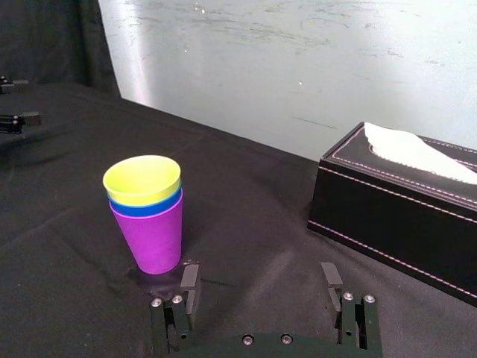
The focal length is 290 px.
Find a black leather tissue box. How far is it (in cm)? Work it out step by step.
Pixel: (410, 218)
Edge pixels: (384, 263), (427, 171)
Size in the image = √((427 − 384)² + (263 − 171)²) = 102 px
Physical size ≈ 10.0 cm
Depth = focal length × physical size / size in the image = 290 × 10.0 / 102 = 28.4 cm
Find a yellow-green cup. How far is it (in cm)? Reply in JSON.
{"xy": [141, 180], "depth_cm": 27.4}
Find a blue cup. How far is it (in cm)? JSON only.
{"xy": [159, 206], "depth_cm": 23.8}
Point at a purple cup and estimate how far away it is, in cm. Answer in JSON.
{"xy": [153, 236], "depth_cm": 25.3}
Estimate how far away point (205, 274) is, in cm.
29.0
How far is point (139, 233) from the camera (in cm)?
24.7
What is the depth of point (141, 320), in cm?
24.9
